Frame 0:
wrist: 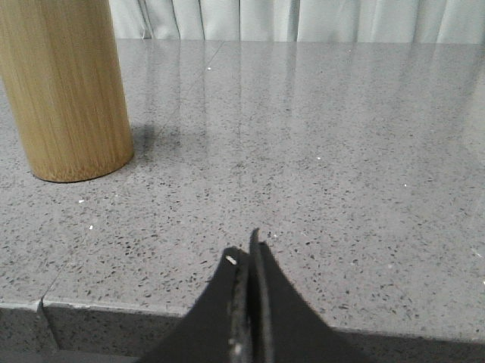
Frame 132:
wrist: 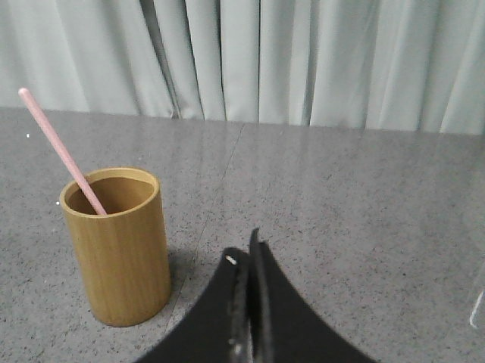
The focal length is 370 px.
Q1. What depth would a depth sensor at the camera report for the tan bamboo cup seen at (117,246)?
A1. That's 12.1 in.

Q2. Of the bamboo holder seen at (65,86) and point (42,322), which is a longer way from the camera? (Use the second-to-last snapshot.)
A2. Probably the bamboo holder seen at (65,86).

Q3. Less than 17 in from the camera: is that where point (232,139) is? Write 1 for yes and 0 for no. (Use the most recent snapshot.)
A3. 0

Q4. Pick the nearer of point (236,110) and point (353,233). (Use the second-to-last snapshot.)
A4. Point (353,233), it seems.

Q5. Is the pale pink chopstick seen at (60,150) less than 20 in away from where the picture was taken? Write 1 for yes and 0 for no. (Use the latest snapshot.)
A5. 1

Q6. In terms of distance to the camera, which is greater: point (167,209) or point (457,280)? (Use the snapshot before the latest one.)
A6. Point (167,209) is further.

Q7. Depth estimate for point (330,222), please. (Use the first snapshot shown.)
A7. 9.5 in.

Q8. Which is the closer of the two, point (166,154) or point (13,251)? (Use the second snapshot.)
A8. Pretty sure it's point (13,251).

